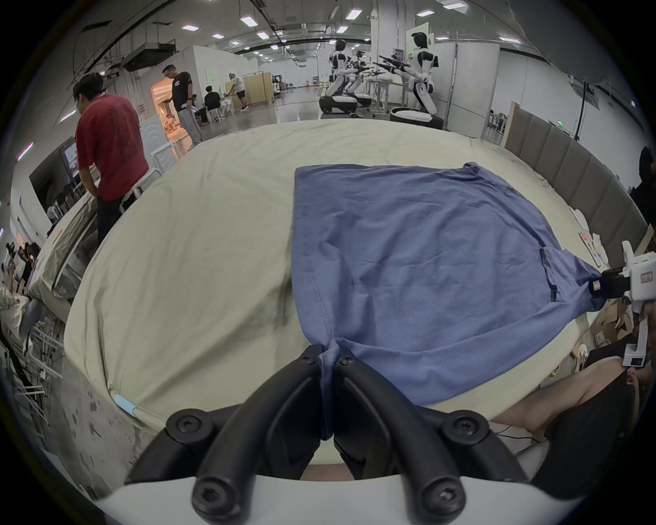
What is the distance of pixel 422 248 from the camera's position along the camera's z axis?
25.0 centimetres

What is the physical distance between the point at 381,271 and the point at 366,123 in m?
0.843

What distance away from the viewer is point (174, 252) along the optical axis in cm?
26.5

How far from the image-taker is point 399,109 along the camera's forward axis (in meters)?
2.046

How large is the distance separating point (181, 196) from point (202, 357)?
17.16 inches

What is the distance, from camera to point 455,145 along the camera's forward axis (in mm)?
616

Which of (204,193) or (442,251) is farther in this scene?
(204,193)

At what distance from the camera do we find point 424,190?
0.348 meters

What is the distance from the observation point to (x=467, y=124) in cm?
197.1

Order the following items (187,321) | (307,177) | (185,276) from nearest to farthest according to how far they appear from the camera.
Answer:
1. (187,321)
2. (185,276)
3. (307,177)

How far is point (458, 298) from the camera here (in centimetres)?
19.9

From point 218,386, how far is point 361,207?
1.023ft

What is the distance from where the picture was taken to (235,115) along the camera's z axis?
4.491m

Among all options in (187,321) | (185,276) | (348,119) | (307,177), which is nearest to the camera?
(187,321)

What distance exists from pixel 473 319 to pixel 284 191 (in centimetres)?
36.6

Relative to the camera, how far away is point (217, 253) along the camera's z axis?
25.7 centimetres

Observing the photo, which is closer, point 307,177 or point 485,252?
point 485,252

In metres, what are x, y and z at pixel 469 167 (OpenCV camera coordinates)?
(0.385, -0.261, 0.395)

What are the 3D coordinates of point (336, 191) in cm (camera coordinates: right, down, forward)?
(1.5, -13.1, 33.8)

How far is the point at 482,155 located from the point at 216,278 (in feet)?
3.388

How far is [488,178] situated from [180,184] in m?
0.899

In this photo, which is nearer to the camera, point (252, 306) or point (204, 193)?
point (252, 306)

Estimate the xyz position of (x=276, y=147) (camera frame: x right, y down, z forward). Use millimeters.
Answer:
(-165, -371, 537)
